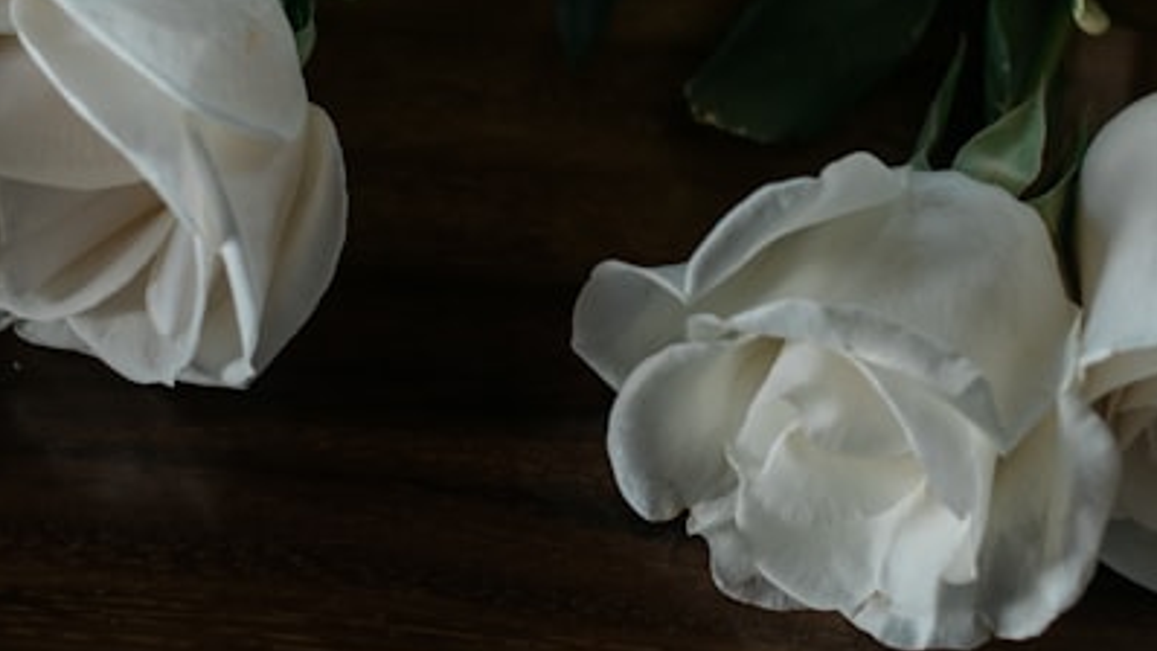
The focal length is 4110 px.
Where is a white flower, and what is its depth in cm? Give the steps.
Pixel: (861, 408)
Edge pixels: (611, 263), (1094, 547)
Size in the image = sqrt((1094 - 611)^2 + (547 - 263)^2) = 560 px
Physical size: about 7.0 cm
Distance from the camera = focal length * physical size / size in the image = 4110 * 7.0 / 560 = 51.4 cm
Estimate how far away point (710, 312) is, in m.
0.519
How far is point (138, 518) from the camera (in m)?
0.546
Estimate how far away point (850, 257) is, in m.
0.518
